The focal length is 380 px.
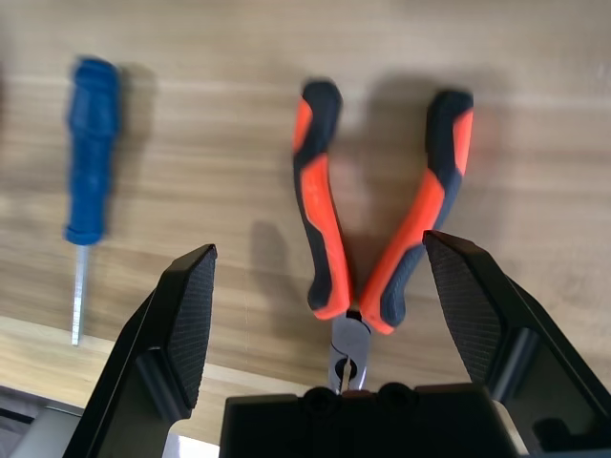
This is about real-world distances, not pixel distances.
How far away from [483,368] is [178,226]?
0.505 ft

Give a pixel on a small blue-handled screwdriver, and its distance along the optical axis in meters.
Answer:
[91, 167], 0.184 meters

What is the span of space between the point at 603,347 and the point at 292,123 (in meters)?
0.160

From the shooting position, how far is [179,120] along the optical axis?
175 millimetres

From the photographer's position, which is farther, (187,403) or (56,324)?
(56,324)

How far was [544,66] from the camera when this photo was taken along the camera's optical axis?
0.442ft

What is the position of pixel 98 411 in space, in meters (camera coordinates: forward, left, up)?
(0.068, 0.037, -0.033)

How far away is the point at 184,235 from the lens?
195mm

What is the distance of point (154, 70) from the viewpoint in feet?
0.558

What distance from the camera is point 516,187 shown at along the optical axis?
149 millimetres

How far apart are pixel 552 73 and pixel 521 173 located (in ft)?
0.120

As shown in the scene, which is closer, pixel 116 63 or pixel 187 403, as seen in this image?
pixel 187 403

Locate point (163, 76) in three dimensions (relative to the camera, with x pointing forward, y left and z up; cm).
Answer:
(17.0, 6.2, 6.9)

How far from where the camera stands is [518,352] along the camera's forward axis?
0.268 feet

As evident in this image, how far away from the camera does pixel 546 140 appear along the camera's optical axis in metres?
0.141

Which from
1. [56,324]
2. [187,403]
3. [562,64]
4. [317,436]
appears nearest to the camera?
[317,436]

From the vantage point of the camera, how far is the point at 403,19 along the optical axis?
0.140 meters
